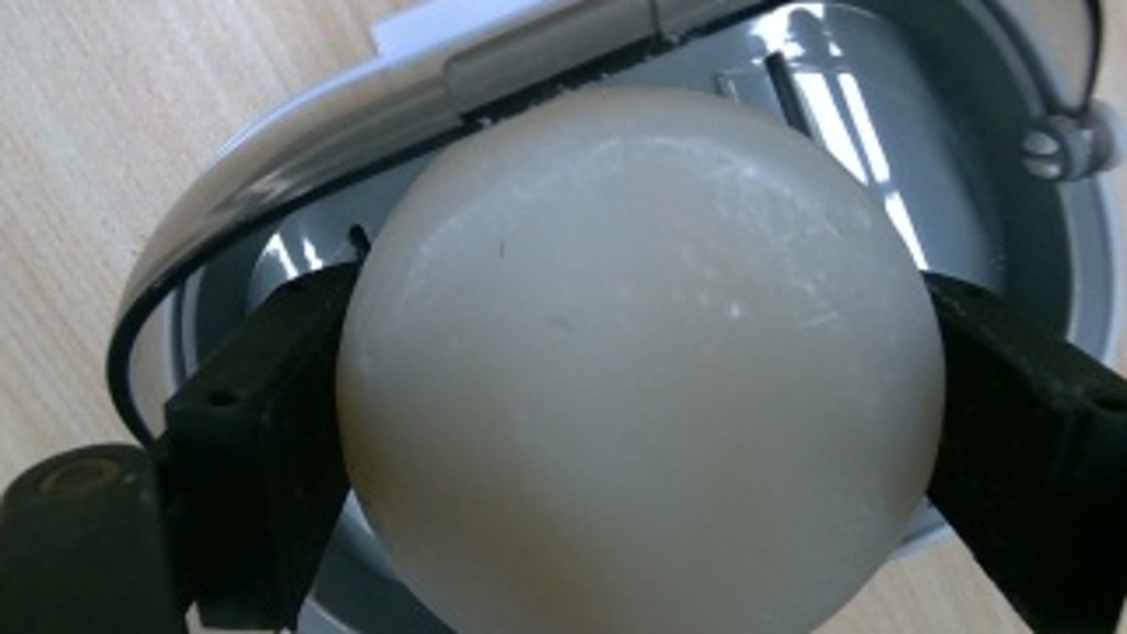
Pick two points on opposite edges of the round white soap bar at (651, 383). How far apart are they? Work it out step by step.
Actual size ≈ 6.3 cm
Edges: (341, 383), (943, 383)
Apparent size = 943 - 341 = 602 px
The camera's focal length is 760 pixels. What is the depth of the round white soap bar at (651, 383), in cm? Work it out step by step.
Depth = focal length × actual size / apparent size = 760 × 6.3 / 602 = 8.0 cm
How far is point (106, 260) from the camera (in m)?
0.139
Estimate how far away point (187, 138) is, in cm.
13.4
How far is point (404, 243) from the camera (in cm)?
7.5
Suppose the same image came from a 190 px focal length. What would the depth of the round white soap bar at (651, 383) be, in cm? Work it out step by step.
Depth = focal length × actual size / apparent size = 190 × 6.3 / 602 = 2.0 cm
